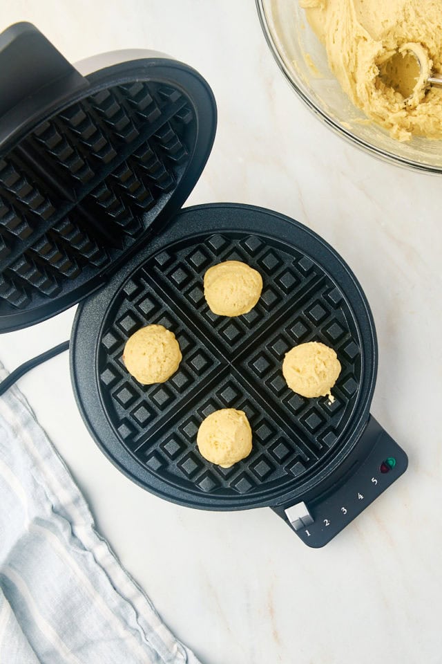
| range to the surface at <66, 482> | 666 mm |
| the round waffle plate at pixel <226, 360> / the control panel at pixel <348, 494> distance | 129 mm |
| the round waffle plate at pixel <226, 360> camera depth | 601 mm |
| the control panel distance from lens | 627 mm |
| distance camera to the ball of cookie dough at pixel <224, 437> | 575 mm |
